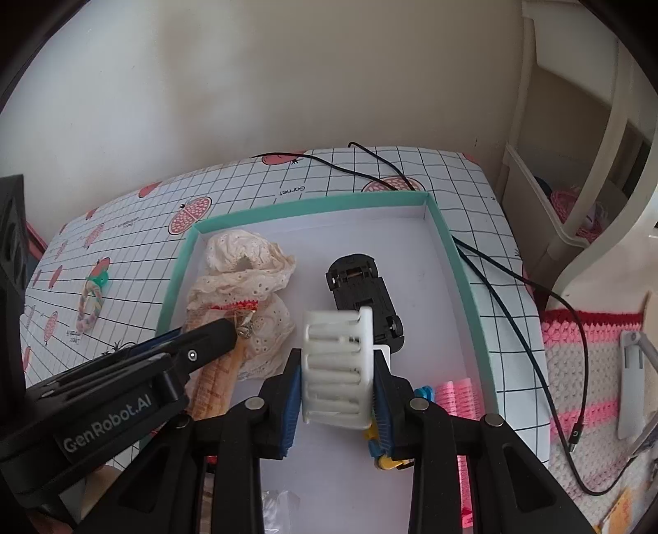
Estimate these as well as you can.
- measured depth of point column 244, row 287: 6 in
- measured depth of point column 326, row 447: 5 in
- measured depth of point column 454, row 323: 7 in
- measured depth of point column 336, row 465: 5 in
